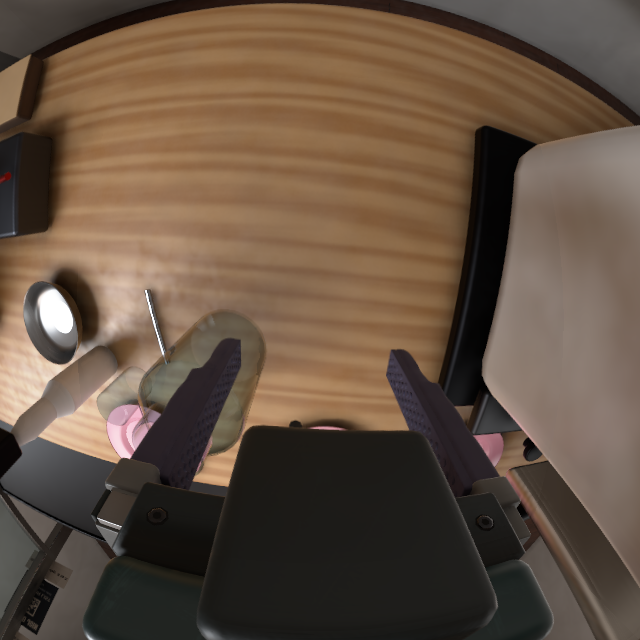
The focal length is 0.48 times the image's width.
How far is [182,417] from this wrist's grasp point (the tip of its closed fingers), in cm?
8.7

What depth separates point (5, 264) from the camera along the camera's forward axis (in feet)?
1.268

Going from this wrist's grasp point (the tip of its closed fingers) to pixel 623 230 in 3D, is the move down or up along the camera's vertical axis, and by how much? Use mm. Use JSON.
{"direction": "up", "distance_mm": 93}

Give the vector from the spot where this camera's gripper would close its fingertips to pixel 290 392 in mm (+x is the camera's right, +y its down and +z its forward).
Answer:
(-44, 92, 307)

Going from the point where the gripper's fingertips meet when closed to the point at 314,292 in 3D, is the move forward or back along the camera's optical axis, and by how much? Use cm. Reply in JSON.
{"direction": "forward", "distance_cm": 25.7}

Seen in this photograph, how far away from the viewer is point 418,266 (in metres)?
0.415

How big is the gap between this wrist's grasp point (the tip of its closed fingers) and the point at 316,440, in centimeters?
12.2

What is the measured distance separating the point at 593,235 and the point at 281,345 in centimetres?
40.9

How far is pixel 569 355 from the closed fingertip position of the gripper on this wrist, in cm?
24.3

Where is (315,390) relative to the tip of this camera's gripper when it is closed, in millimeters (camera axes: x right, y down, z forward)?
(-4, 89, 306)

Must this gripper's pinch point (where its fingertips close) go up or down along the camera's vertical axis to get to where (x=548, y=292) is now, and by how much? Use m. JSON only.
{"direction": "up", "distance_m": 0.049}

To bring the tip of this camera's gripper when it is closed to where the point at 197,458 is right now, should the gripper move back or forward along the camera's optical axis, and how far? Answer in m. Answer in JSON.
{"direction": "back", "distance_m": 0.076}

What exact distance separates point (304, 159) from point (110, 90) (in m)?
0.346

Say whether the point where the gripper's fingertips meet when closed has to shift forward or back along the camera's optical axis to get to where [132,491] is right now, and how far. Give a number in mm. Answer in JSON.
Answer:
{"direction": "back", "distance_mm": 109}

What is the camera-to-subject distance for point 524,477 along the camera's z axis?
325mm

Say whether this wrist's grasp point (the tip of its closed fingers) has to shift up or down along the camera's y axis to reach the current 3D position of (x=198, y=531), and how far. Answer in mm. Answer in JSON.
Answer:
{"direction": "down", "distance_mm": 19}

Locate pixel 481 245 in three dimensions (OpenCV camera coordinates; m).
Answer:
(0.217, -0.100, 0.371)

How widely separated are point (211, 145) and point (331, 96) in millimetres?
174

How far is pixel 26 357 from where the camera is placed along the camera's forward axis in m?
0.451

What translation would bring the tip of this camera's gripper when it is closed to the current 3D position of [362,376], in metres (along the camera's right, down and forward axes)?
(0.068, 0.066, 0.300)
